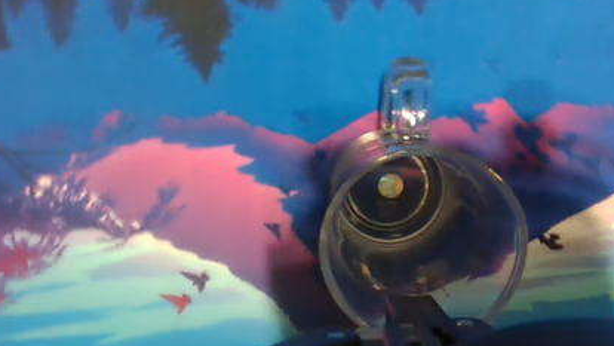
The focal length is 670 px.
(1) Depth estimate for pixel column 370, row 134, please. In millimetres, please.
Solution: Maybe 415 millimetres.
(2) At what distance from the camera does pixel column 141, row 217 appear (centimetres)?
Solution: Depth: 42.8 centimetres.
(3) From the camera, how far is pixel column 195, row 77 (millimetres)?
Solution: 410 millimetres.
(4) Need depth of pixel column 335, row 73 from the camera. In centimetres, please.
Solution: Depth: 41.0 centimetres.
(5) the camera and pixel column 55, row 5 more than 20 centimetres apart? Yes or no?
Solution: yes
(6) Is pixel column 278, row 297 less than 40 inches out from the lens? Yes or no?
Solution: yes
